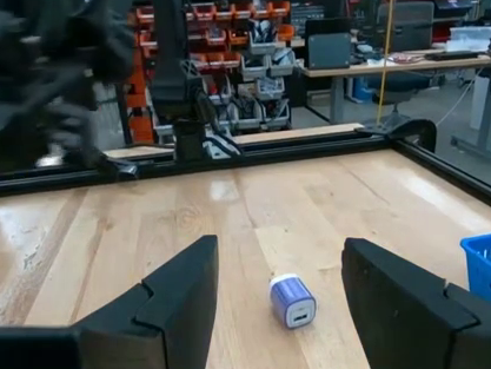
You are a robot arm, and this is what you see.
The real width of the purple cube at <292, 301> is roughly 0.05 m.
